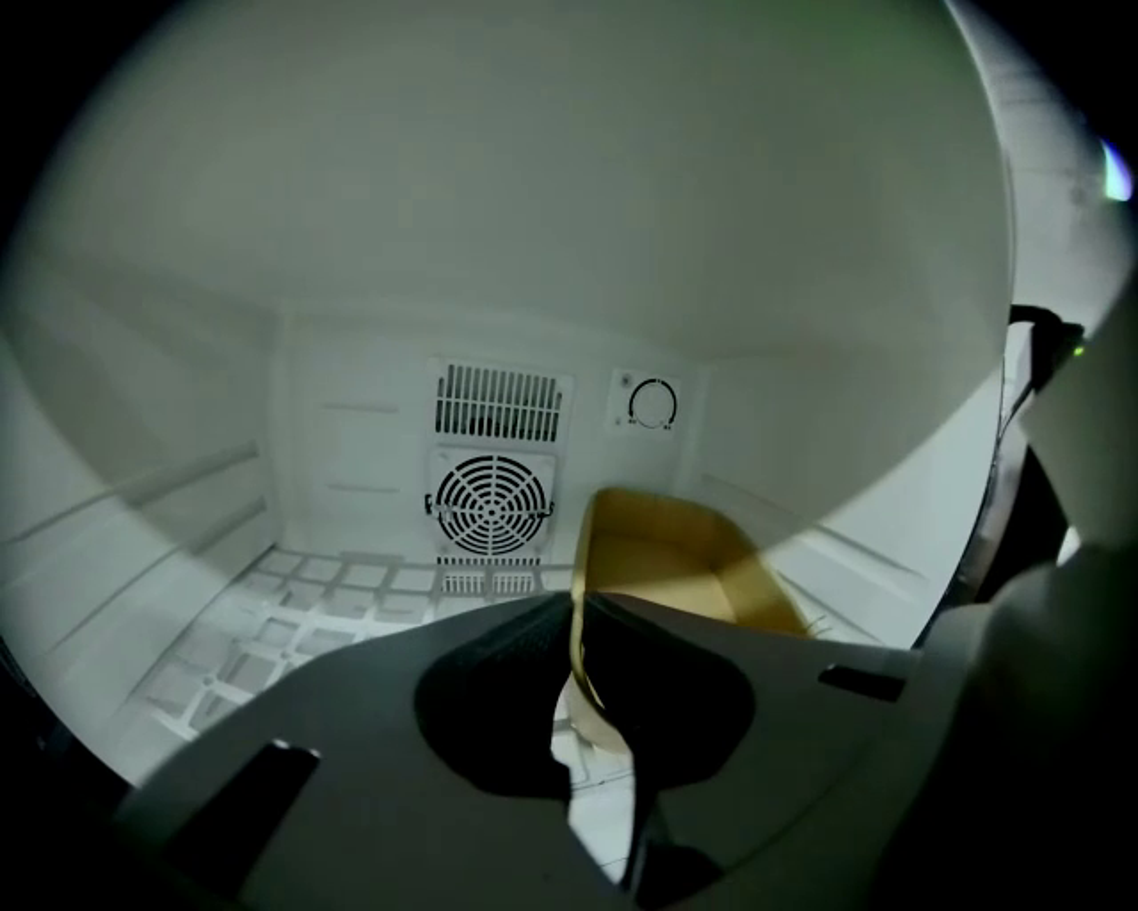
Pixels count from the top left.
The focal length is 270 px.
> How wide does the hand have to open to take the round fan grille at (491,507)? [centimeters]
8.5 cm.
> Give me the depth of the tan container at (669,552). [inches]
8.1 in.
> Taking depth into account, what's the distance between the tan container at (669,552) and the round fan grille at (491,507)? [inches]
5.8 in.
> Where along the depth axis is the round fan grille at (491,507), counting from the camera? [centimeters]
19.6 cm.
